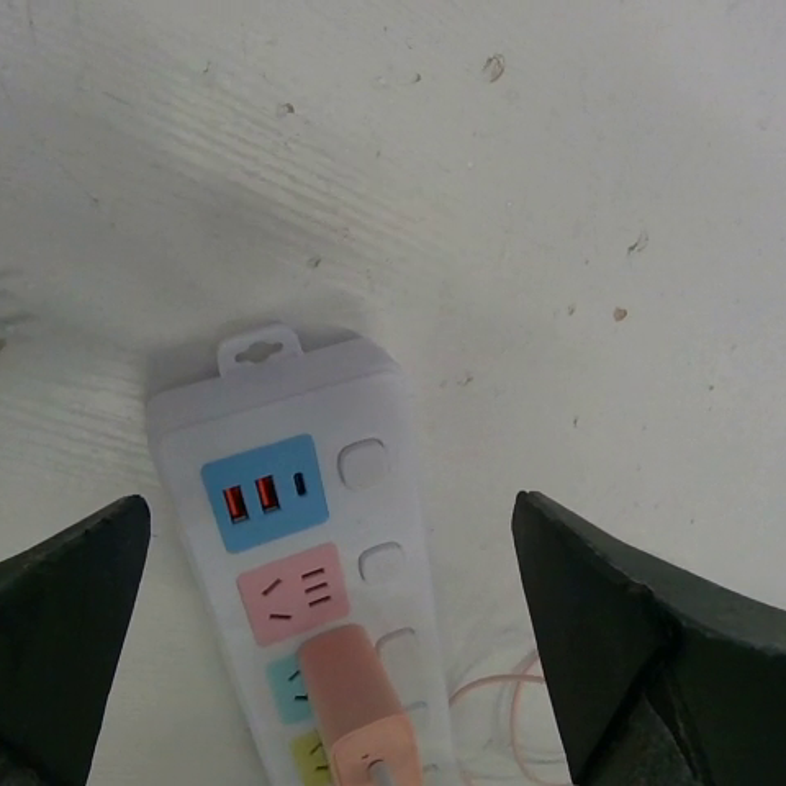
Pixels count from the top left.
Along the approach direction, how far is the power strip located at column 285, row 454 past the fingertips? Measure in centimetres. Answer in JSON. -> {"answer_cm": 3.3}
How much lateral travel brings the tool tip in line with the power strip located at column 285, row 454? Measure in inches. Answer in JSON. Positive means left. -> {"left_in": 0.6}
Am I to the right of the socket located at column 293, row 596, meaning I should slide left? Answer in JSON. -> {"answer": true}
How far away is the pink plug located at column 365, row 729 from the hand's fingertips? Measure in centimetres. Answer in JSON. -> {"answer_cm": 8.5}
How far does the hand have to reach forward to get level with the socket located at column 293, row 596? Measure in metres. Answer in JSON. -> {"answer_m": 0.012}
